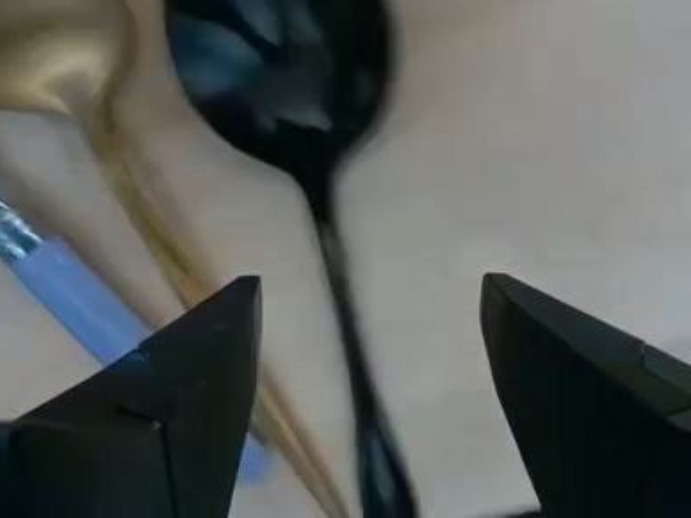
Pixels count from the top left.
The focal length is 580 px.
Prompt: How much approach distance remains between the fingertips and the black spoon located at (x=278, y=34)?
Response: 1.2 centimetres

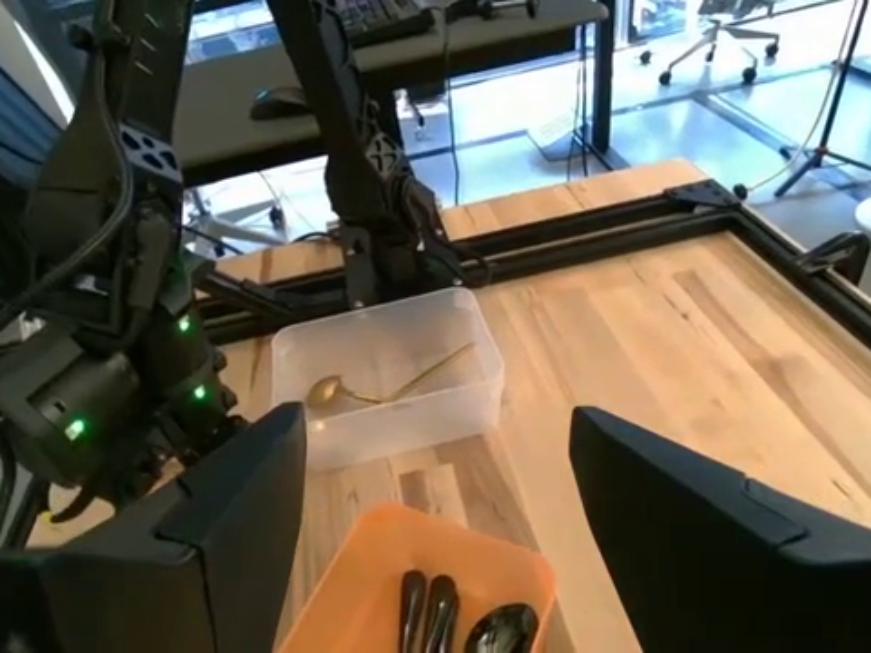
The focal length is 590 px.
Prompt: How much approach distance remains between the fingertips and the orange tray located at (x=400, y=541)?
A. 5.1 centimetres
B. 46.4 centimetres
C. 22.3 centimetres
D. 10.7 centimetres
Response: C.

